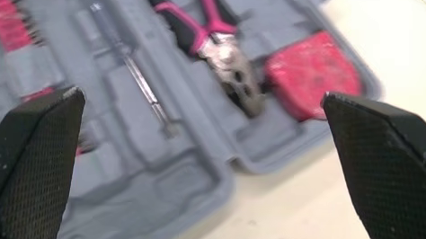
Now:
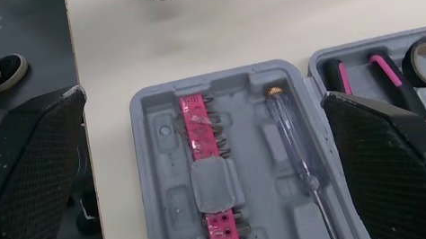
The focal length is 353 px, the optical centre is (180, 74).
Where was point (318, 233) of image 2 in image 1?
[134, 88]
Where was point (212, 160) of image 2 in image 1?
[25, 50]
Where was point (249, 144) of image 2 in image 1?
[64, 31]
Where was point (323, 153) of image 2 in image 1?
[130, 23]
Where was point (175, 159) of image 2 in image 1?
out of view
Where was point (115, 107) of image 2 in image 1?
out of view
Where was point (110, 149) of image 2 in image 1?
out of view
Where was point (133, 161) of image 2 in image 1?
out of view
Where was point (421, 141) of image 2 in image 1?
on the gripper
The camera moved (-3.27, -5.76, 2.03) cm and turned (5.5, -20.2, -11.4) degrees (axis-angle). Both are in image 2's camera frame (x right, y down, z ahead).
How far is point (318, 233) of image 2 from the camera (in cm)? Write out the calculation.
Same point in image 1: (134, 88)
Lens distortion: small
Without the rotation = (134, 88) rotated by (-5.5, 20.2, 11.4) degrees = (254, 126)
Parallax in y = 126 − 233 = -107 px
Pixels from centre = 126 − 74 = 52 px
Depth = (focal length × move down − pixels from centre × move ahead) / parallax = (353 × (-5.76) − 52 × 2.03) / (-107) = (-2033.28 − 105.56) / (-107) = -2138.84 / (-107) = 20.0 cm
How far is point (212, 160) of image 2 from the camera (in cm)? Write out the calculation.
Same point in image 1: (25, 50)
Lens distortion: small
Without the rotation = (25, 50) rotated by (-5.5, 20.2, 11.4) degrees = (162, 69)
Parallax in y = 69 − 160 = -91 px
Pixels from centre = 69 − 74 = -5 px
Depth = (focal length × move down − pixels from centre × move ahead) / parallax = (353 × (-5.76) − (-5) × 2.03) / (-91) = (-2033.28 − (-10.15)) / (-91) = -2023.13 / (-91) = 22.2 cm
